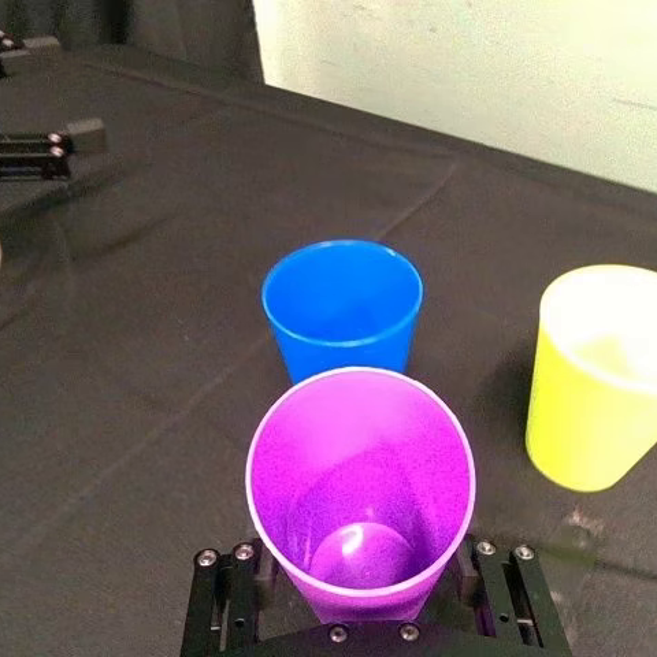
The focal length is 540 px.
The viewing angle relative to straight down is 45 degrees.
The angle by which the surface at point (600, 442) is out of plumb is 9 degrees.
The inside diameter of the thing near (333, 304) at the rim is 2.4 inches.
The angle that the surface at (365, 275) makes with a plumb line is 8 degrees.
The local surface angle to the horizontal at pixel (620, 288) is 74 degrees.
